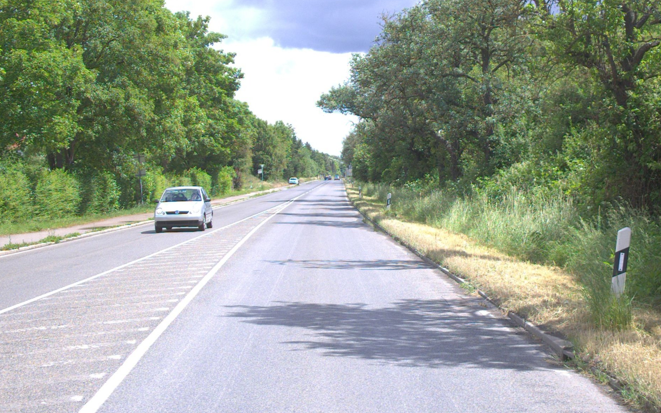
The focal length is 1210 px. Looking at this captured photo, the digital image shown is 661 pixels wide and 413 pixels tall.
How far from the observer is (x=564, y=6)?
22.0 metres

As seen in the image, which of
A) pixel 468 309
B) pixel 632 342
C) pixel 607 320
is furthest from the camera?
pixel 468 309

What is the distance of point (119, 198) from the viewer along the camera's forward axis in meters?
59.4

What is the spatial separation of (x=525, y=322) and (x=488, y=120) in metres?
27.7

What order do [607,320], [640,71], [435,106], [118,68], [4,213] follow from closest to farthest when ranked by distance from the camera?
[607,320]
[640,71]
[4,213]
[435,106]
[118,68]

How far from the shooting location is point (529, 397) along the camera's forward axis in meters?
8.90

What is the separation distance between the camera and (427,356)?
1092 centimetres

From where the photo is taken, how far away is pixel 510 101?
42.7 m

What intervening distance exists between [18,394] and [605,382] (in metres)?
4.48

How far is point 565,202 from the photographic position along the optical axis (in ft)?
96.1

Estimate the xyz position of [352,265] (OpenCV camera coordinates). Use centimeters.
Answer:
(42, 110, 2286)

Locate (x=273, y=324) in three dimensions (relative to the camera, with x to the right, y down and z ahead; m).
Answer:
(-0.62, 1.28, 13.32)

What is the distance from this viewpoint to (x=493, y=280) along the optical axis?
17336mm

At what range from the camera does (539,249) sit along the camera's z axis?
23.9m

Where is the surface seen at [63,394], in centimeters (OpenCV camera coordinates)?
(-191, 133, 865)

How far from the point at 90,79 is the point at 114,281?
2871 cm

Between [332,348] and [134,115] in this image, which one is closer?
[332,348]

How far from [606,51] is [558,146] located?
12.9 m

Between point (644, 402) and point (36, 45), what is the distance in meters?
39.2

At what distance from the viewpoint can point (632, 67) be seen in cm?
2233

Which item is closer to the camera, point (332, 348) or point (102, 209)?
point (332, 348)

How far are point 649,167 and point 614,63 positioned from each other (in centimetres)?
206

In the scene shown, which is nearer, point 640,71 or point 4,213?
point 640,71
